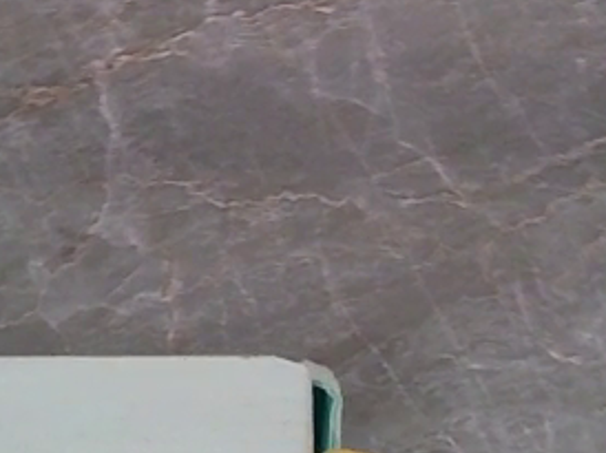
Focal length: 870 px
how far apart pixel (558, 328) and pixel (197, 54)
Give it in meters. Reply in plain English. The distance from pixel (558, 328) to pixel (197, 54) is 0.111 meters.
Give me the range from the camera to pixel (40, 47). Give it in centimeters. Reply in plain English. The camera sees pixel (40, 47) at a depth of 22.5 centimeters.
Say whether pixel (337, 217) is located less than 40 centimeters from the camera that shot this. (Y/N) Y.
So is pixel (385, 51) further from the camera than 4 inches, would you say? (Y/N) Y.
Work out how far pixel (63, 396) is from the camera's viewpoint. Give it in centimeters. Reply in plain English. Pixel (63, 396) is at a depth of 9.1 centimeters.
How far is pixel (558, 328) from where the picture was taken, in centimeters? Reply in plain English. In camera coordinates, pixel (558, 328) has a depth of 19.9 centimeters.
